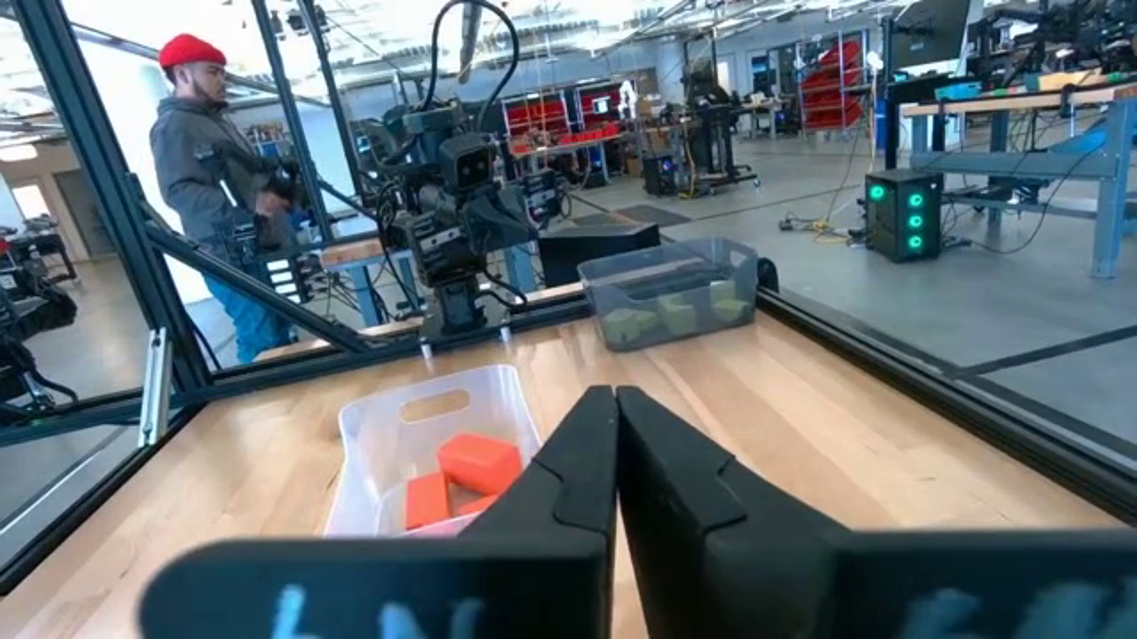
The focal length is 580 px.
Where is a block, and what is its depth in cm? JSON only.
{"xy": [480, 460], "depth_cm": 43.9}
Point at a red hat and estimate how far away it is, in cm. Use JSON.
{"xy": [180, 52], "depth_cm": 191.7}
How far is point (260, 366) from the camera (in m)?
0.807
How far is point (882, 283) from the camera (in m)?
2.880
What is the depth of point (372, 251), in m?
1.914
